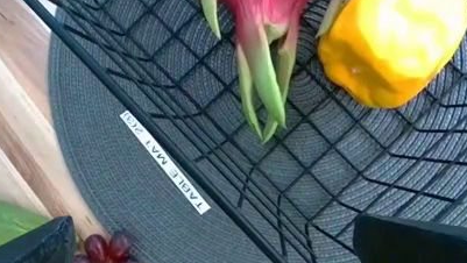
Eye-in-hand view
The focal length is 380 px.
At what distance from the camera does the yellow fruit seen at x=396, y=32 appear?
0.212 metres
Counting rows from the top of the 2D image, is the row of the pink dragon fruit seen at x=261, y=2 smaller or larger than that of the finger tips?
smaller
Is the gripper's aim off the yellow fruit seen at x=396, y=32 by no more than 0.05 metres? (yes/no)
no
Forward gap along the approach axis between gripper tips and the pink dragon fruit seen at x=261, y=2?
0.153 metres
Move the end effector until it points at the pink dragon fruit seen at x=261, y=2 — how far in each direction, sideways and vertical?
right: 0.037 metres and up: 0.069 metres
